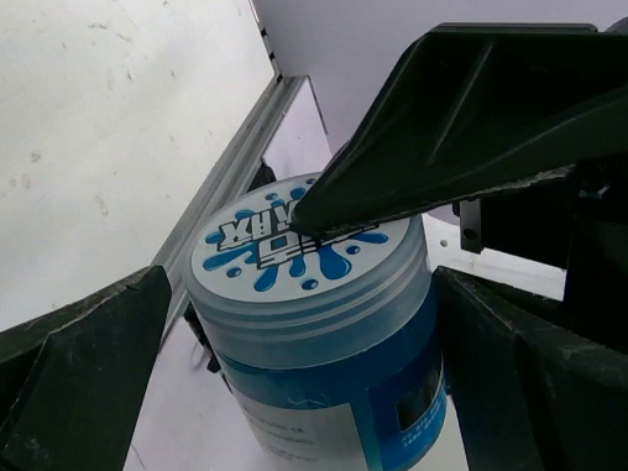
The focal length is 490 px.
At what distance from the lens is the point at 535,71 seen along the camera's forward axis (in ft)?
0.44

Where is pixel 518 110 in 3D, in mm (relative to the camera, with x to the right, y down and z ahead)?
(55, -34, 129)

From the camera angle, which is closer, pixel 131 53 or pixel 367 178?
pixel 367 178

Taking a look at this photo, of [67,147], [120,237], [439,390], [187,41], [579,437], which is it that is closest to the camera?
[579,437]

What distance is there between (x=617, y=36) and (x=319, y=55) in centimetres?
53.3

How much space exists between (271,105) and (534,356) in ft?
1.68

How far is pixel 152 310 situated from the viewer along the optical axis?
0.461 ft

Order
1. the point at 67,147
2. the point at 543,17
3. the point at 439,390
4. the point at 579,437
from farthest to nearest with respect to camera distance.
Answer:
the point at 543,17, the point at 67,147, the point at 439,390, the point at 579,437

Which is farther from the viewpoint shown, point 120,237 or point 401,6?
point 401,6

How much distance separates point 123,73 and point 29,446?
0.967 ft

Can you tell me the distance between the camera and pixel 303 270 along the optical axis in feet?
0.35

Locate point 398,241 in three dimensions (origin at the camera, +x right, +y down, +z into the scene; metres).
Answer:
(0.019, 0.001, 0.111)

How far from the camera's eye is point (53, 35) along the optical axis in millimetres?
273

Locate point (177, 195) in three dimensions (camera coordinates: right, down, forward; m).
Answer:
(-0.105, -0.031, 0.374)

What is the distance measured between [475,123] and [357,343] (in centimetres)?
6.8

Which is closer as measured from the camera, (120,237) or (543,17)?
(120,237)

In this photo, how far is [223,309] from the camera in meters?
0.11

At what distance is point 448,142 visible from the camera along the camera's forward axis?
0.12m

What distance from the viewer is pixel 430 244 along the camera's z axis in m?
0.40

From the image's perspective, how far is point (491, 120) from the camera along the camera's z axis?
5.07 inches

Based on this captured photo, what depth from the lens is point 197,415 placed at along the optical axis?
38.0 cm

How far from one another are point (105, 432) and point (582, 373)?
98 millimetres

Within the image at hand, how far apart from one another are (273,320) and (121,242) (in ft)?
0.80
